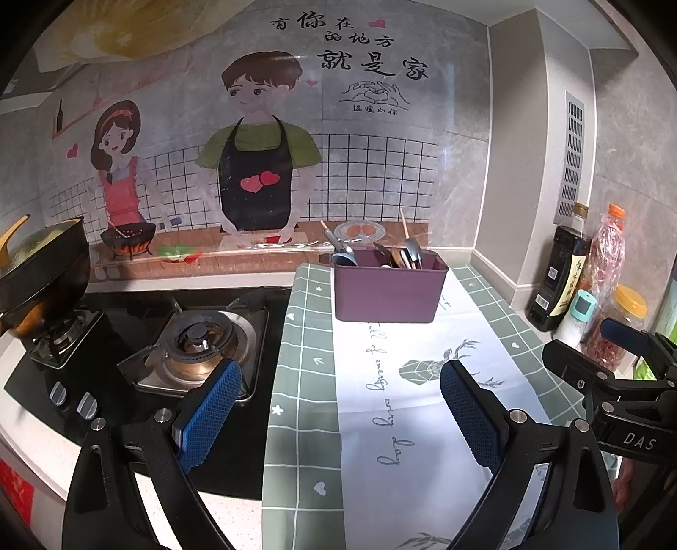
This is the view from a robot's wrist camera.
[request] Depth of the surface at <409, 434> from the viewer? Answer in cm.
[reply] About 26.4 cm.
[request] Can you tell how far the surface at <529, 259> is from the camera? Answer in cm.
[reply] About 43.4 cm.
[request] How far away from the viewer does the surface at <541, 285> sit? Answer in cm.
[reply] About 41.0 cm.
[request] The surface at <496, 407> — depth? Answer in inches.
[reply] About 2.7 in.
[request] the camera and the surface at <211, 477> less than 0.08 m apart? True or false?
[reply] False.
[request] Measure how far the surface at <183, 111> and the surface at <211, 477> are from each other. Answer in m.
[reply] About 0.651 m.
